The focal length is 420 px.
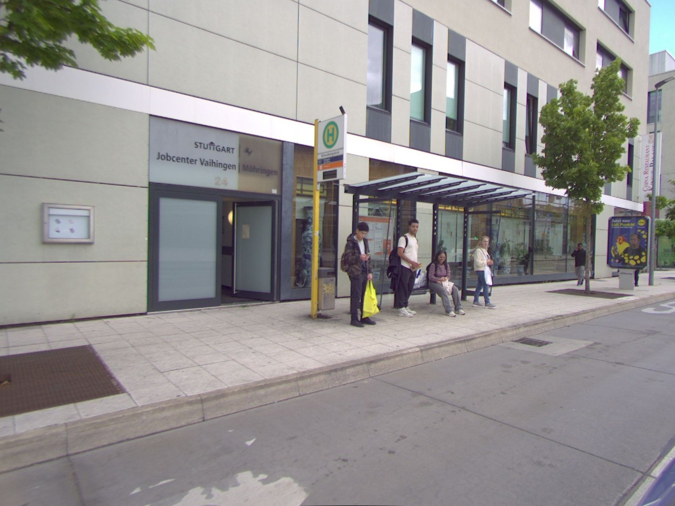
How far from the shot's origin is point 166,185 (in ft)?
24.8

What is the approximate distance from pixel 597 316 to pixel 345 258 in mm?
6209

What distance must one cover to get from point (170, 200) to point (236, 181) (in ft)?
4.26

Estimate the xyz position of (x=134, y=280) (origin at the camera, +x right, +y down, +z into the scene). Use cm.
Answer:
(-347, 45, 731)

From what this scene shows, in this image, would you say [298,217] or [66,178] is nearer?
[66,178]

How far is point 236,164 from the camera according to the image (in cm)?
838

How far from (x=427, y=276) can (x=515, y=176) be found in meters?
8.12

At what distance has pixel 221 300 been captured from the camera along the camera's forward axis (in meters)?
8.41

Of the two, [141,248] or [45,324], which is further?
[141,248]

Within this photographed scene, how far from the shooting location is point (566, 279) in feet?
57.0

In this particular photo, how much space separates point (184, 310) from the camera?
7.84 m

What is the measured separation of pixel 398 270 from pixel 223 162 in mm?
3910

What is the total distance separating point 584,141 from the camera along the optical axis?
12613 mm

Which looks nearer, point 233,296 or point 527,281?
point 233,296

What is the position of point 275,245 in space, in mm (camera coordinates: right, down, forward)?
(-1311, -152, 8933)

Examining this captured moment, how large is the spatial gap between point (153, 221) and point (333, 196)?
416cm

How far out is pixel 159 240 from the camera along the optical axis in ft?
24.8

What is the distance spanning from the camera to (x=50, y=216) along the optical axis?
657cm

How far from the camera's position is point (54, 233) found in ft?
21.7

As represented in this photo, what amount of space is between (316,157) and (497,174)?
350 inches

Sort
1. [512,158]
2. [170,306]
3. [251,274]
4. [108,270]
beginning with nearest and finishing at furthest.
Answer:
1. [108,270]
2. [170,306]
3. [251,274]
4. [512,158]

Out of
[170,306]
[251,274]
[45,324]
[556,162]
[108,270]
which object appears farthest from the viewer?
[556,162]

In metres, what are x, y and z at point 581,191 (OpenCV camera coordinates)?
(7.56, -1.82, 12.63)
